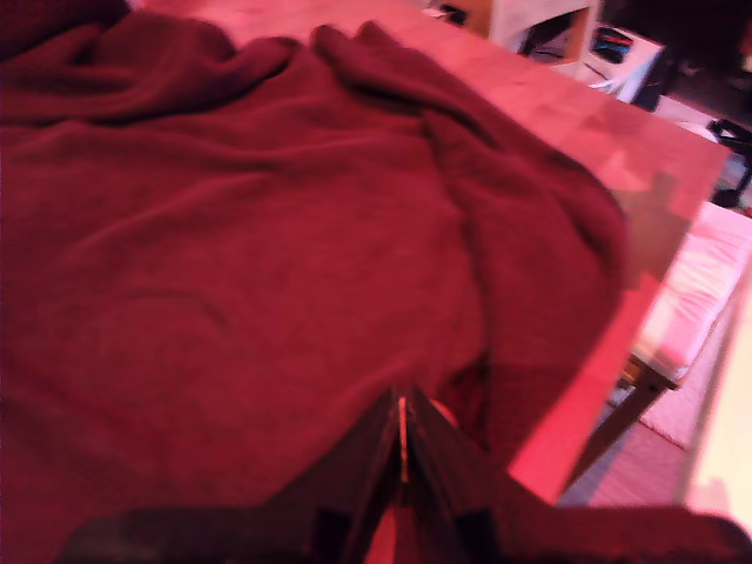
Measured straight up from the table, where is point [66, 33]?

~4.3 centimeters

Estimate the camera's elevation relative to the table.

~22.1 centimeters

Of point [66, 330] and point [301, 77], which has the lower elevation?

Point [66, 330]

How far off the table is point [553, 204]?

~2.2 centimeters

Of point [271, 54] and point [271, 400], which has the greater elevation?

Point [271, 54]

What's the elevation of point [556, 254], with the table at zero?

~2.0 centimeters

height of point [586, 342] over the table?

~1.7 centimeters

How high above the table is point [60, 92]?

~1.8 centimeters

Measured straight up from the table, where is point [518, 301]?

~2.0 centimeters

